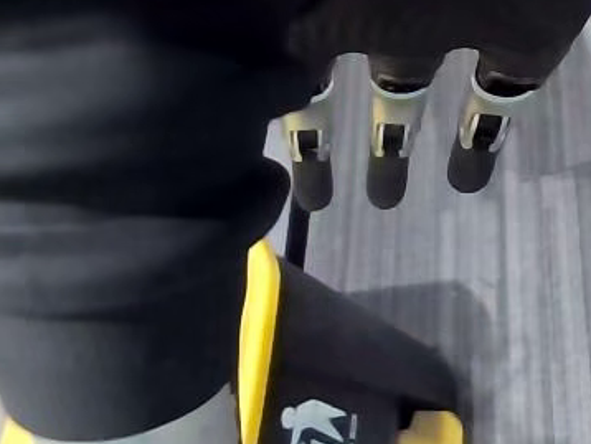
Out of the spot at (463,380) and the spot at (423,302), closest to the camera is the spot at (463,380).
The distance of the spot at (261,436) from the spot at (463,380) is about 38.8 centimeters.
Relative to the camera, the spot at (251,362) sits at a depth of 37.1 centimeters.
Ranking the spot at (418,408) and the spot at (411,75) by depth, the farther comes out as the spot at (418,408).
